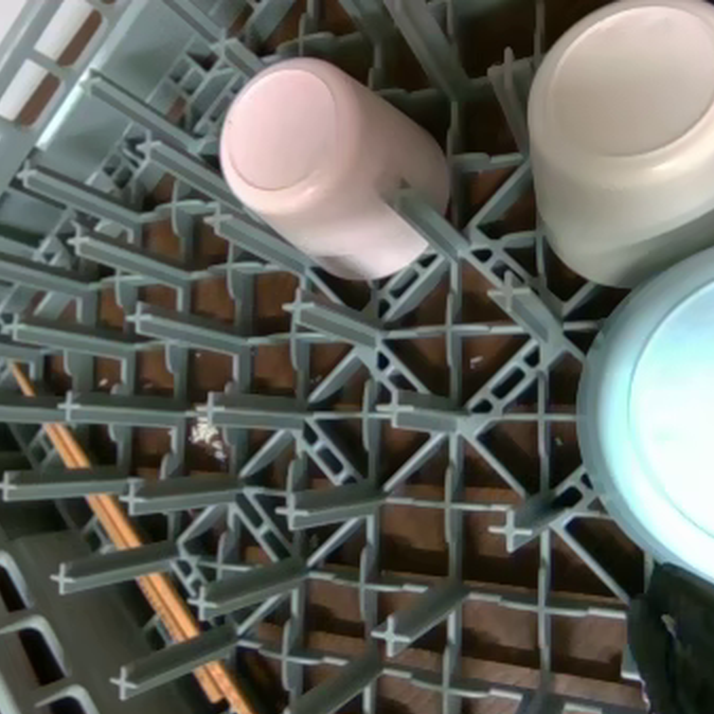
1. Could you tell me the width of the white cup at [323, 149]?
a. 0.035 m
b. 0.020 m
c. 0.062 m
c
2. Estimate the distance between the camera and the white cup at [323, 149].
a. 1.101 m
b. 0.236 m
c. 0.510 m
b
3. Give the true size of the white cup at [323, 149] along its longest axis.
a. 0.091 m
b. 0.060 m
a
